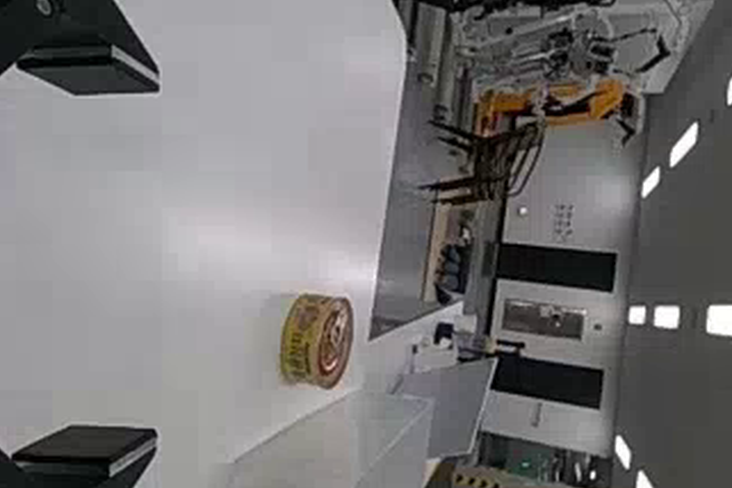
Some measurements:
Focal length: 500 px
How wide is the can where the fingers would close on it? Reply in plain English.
Best guess: 5.7 cm.
